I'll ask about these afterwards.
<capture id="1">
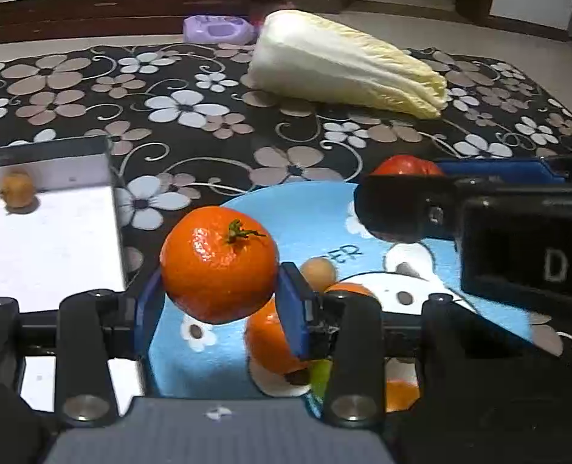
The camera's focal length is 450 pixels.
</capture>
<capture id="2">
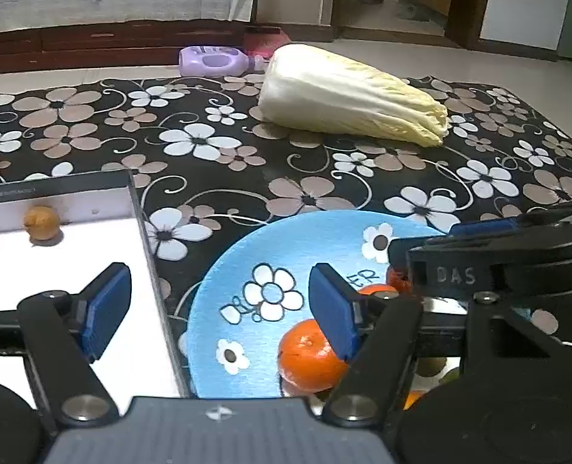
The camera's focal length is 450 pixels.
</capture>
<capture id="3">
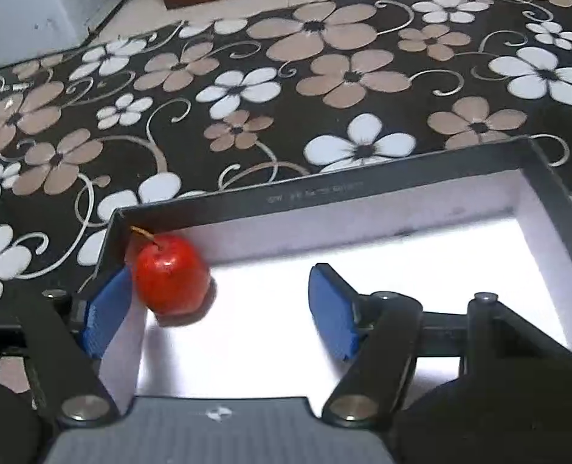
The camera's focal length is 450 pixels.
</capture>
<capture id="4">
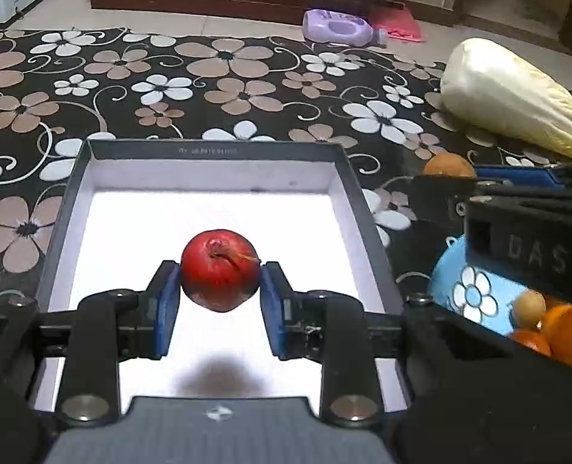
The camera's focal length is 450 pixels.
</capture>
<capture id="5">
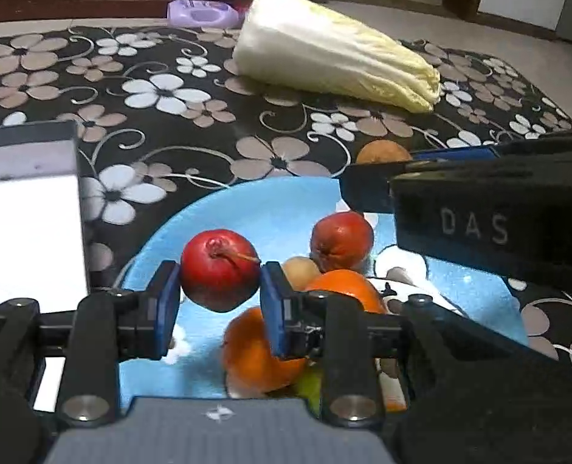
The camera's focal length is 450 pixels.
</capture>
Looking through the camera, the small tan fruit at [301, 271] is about 23 cm away.
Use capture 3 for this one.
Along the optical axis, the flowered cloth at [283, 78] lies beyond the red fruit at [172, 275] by 13 cm.
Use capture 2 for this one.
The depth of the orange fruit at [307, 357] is 22 cm.
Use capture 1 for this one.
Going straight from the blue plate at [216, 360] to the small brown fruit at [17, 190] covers 18 cm.
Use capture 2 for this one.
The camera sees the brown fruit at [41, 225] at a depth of 28 cm.
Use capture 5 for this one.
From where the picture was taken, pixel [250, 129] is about 36 cm away.
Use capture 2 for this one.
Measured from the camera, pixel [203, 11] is 159 cm away.
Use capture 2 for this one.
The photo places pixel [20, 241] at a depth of 29 cm.
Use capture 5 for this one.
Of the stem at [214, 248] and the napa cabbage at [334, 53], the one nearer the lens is the stem.
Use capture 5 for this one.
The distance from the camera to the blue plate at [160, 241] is 22 cm.
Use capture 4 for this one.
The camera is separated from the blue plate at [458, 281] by 27 cm.
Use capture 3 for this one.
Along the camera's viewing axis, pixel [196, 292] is 18 cm out.
